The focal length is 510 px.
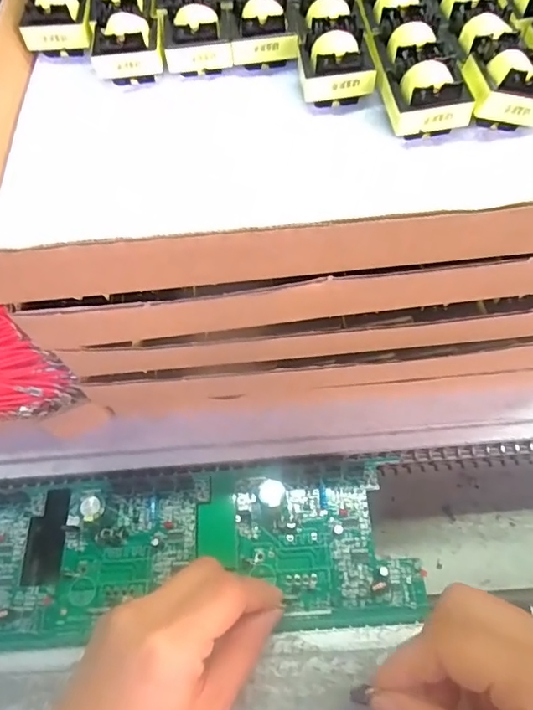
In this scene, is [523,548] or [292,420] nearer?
[292,420]

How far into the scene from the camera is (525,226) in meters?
0.200

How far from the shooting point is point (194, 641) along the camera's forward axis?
0.232 meters

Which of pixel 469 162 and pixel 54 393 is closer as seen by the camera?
pixel 469 162

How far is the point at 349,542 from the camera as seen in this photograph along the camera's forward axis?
317 mm

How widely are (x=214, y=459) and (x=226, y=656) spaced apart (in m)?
0.124

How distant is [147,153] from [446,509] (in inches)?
13.74

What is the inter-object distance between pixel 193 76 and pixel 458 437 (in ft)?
0.897

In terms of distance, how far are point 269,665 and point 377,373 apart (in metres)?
0.175

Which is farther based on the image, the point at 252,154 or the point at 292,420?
the point at 292,420

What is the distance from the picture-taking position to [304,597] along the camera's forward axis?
1.000 feet

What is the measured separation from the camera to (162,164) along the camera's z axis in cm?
24.6

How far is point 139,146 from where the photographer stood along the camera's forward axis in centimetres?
25.2

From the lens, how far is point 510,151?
23.5 cm

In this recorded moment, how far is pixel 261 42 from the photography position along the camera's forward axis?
263mm

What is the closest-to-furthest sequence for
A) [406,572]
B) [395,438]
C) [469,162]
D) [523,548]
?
1. [469,162]
2. [406,572]
3. [395,438]
4. [523,548]

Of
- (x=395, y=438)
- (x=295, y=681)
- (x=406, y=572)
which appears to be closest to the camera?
(x=295, y=681)

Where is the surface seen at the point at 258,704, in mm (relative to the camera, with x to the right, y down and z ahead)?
(-4, 184, 268)

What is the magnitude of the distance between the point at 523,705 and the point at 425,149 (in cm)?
22.8

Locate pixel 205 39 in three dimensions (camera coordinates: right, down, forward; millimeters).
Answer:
(-31, -162, 263)

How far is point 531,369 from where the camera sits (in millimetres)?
314

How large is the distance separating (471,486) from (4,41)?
440mm

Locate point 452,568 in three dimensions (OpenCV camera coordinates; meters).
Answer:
(0.146, 0.167, 0.399)
